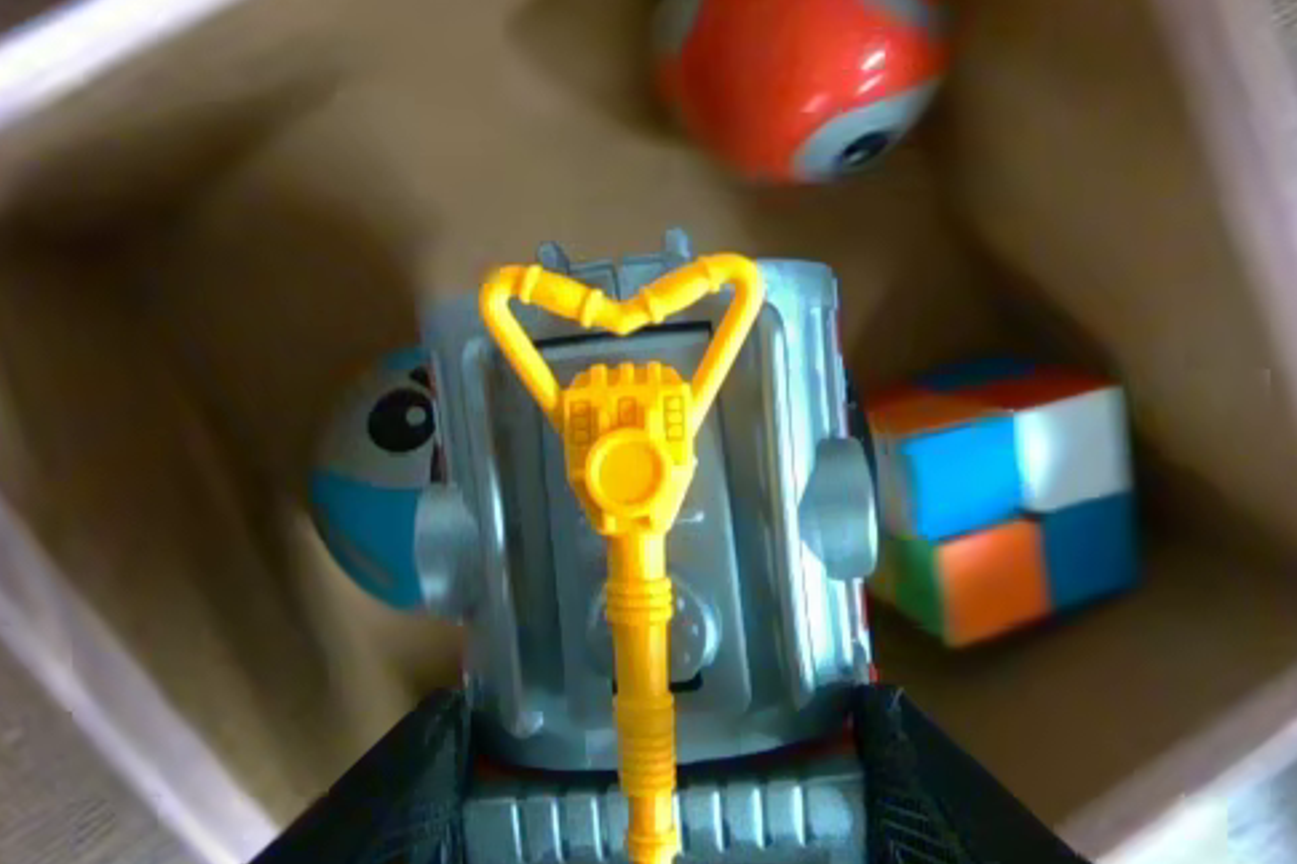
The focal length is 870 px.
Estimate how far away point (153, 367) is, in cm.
18.7
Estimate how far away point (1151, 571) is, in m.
0.194
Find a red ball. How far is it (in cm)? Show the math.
Pixel: (798, 36)
Opposite edges: (659, 61), (945, 61)
Apparent size = 945 - 659 = 286 px
Actual size ~ 5.5 cm
Depth = focal length * actual size / apparent size = 870 * 5.5 / 286 = 16.7 cm
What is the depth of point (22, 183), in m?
0.127
